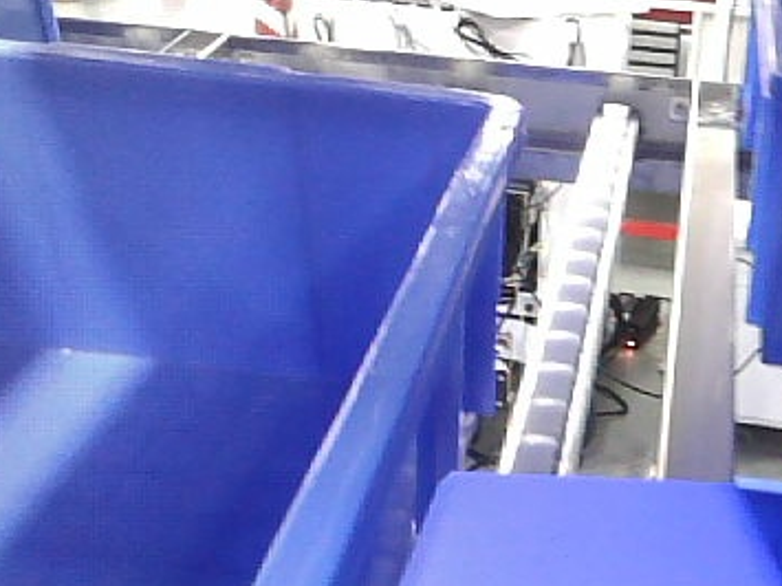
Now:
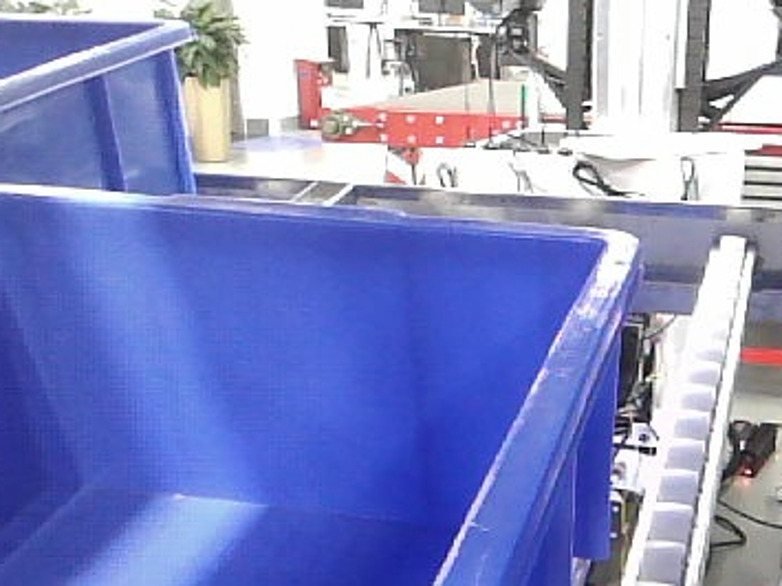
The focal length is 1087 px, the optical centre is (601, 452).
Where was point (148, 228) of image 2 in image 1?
[26, 78]
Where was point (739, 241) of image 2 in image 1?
[621, 109]
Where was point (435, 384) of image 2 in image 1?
[323, 244]
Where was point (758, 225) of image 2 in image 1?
[641, 94]
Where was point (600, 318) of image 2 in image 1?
[485, 181]
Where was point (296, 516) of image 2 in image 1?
[187, 373]
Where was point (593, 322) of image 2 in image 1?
[479, 185]
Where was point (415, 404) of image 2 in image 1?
[304, 263]
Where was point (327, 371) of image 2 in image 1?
[214, 228]
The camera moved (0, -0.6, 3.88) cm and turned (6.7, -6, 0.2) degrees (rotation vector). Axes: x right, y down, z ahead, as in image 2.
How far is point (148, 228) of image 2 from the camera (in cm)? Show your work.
Match in image 1: (26, 78)
Lens distortion: small
Corrected for the turn = (26, 78) rotated by (-6.7, 6, -0.2) degrees = (179, 231)
Disparity in x = 179 − 148 = 31 px
Pixels from centre = 179 − 601 = -422 px
Depth = (focal length × move right − pixels from centre × move ahead) ÷ disparity = (1087 × 0 − (-422) × 3.88) ÷ 31 = (0 − (-1637.36)) ÷ 31 = 1637.36 ÷ 31 = 52.8 cm
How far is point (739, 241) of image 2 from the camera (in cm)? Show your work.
Match in image 1: (621, 109)
Lens distortion: small
Corrected for the turn = (621, 109) rotated by (-6.7, 6, -0.2) degrees = (732, 242)
Disparity in x = 732 − 739 = -7 px, too small to triangulate
Estimated depth ≈ 98.1 cm
